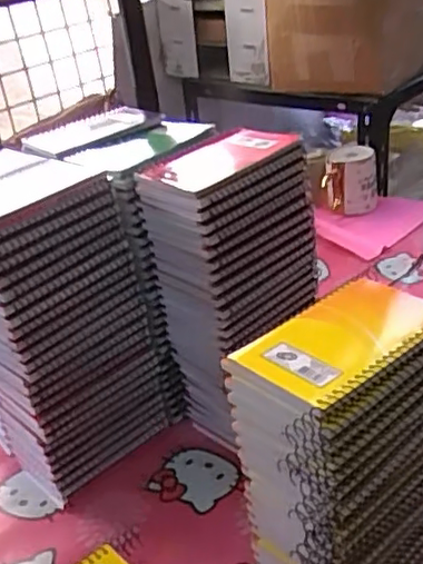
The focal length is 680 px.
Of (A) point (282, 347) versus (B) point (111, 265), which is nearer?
(A) point (282, 347)

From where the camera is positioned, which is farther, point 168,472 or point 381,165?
point 381,165

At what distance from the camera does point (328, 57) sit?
1.131 metres

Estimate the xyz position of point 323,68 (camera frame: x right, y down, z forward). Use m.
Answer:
(0.191, -0.364, 1.155)

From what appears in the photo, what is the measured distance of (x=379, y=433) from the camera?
410 millimetres

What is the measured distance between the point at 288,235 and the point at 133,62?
0.757 meters

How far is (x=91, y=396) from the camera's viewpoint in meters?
0.632

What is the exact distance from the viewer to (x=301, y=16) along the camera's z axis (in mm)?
1128

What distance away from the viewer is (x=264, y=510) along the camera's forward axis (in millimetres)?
480

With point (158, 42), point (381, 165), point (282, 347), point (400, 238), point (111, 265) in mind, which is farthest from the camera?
point (158, 42)

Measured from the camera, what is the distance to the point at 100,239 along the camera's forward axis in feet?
1.949

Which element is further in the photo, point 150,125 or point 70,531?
point 150,125

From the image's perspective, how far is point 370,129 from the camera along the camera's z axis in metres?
1.164

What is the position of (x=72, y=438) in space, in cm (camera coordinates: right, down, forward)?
(-12.6, 14.3, 63.0)

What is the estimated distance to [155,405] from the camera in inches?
27.47

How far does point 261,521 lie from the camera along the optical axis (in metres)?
0.492

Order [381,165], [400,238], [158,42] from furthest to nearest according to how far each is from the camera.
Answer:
[158,42]
[381,165]
[400,238]

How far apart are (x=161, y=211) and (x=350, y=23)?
652 mm

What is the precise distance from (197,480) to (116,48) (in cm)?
87.9

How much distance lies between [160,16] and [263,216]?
94.5cm

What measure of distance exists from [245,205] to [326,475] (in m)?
0.258

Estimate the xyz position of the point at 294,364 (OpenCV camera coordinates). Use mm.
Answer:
(51, 50, 419)

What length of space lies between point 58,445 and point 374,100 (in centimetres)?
78.9
